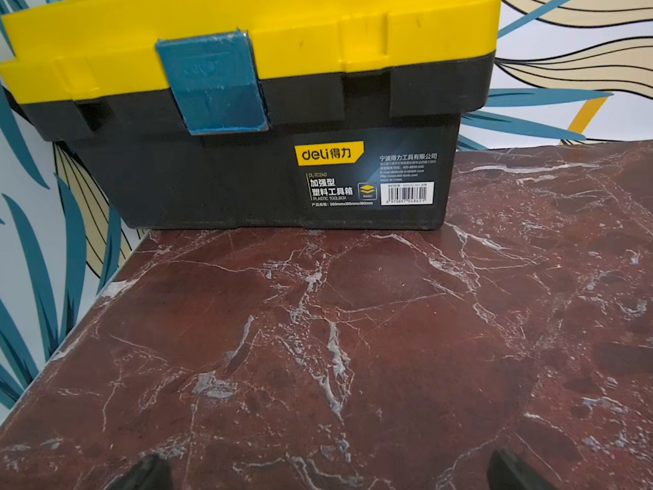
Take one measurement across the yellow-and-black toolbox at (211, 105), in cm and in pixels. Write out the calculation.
Physical size ≈ 34.3 cm
Edges: (19, 105), (484, 105)
Size in pixels = 484 - 19 = 465 px
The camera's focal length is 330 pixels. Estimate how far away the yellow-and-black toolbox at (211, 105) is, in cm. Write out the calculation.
Distance = focal length × physical size / size in pixels = 330 × 34.3 / 465 = 24.3 cm
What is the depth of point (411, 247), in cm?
28.8
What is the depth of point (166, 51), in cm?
21.7
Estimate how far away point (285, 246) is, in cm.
31.1
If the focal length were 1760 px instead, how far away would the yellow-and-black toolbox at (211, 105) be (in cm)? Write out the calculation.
Distance = focal length × physical size / size in pixels = 1760 × 34.3 / 465 = 129.8 cm
